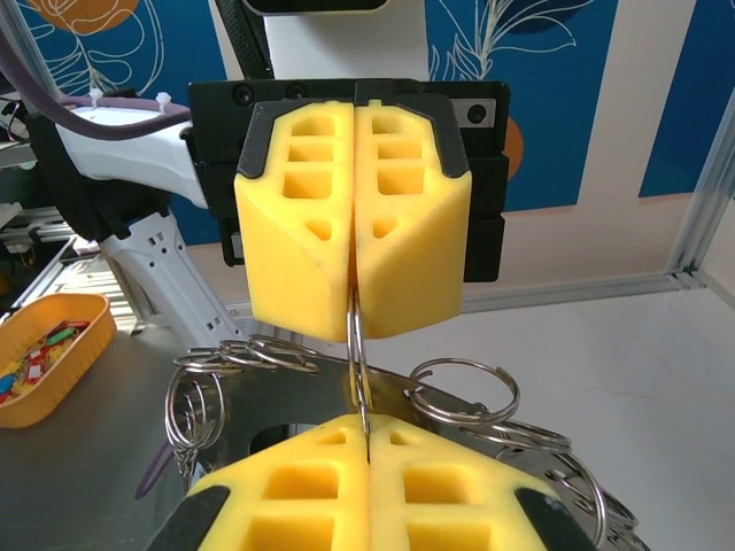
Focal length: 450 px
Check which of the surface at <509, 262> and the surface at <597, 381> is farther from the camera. the surface at <509, 262>
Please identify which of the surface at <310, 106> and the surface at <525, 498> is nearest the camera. the surface at <525, 498>
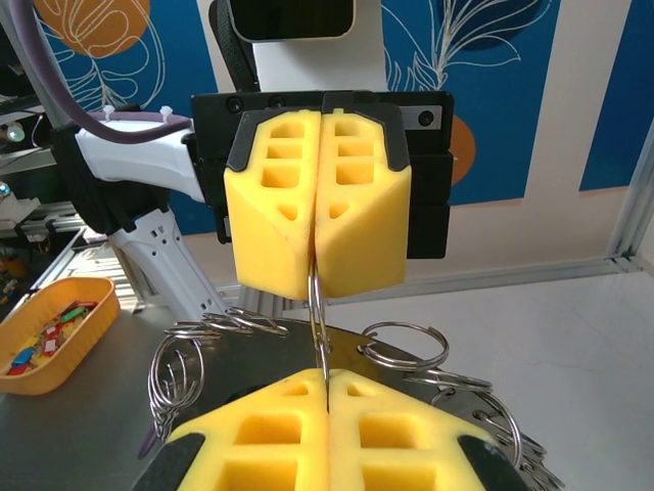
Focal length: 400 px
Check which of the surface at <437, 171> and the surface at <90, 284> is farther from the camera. the surface at <90, 284>
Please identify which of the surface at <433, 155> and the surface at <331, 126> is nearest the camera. the surface at <331, 126>
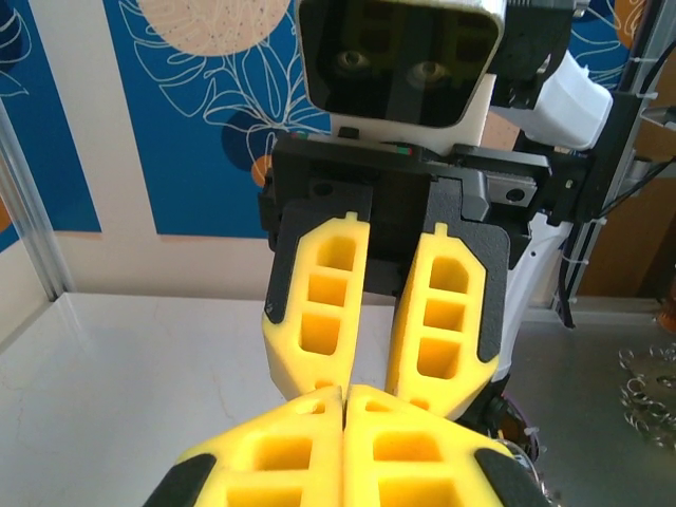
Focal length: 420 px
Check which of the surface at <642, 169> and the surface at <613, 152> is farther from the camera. the surface at <642, 169>
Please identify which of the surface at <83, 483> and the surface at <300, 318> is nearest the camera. the surface at <300, 318>
